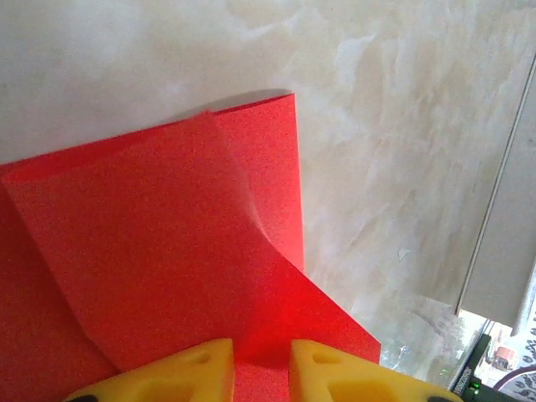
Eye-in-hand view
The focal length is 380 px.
The lateral correction needed for the red paper sheet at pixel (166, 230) is to the left.
Viewed through the wrist-mounted camera, the red paper sheet is displaced vertically from the gripper's boresight by 4 cm up.
